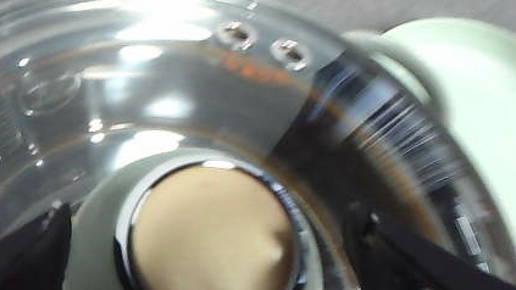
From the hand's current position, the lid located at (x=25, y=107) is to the left.
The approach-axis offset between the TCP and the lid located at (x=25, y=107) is 0.09 metres.
